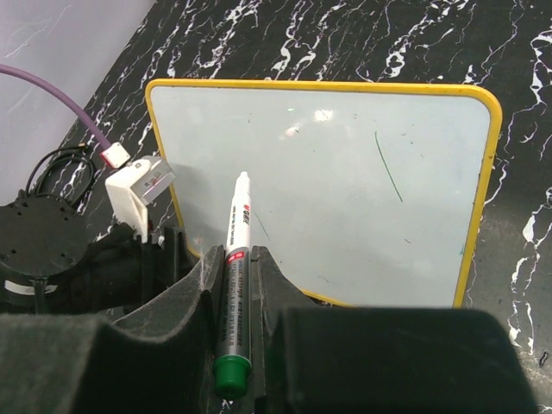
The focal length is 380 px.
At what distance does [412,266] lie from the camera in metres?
0.300

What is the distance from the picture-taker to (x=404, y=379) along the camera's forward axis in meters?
0.031

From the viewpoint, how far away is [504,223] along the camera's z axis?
1.206 ft

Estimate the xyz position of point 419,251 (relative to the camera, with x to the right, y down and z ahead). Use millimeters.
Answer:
(109, 34, 290)

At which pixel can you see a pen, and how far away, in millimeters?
(238, 250), 142 millimeters

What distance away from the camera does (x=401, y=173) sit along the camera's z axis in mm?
266

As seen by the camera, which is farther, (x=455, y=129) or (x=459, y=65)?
(x=459, y=65)

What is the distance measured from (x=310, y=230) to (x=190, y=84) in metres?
0.166

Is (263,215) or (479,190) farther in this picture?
(263,215)

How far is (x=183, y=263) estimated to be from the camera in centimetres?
33.7

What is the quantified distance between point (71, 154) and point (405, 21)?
599mm

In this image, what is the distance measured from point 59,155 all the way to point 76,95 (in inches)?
5.68

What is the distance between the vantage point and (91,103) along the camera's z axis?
2.370 feet

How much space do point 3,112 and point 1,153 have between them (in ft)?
0.243

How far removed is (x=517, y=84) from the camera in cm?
42.3

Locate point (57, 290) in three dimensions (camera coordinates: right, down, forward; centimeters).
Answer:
(-15.6, 5.9, 25.6)

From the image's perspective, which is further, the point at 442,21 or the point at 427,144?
the point at 442,21

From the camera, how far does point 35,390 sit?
28mm
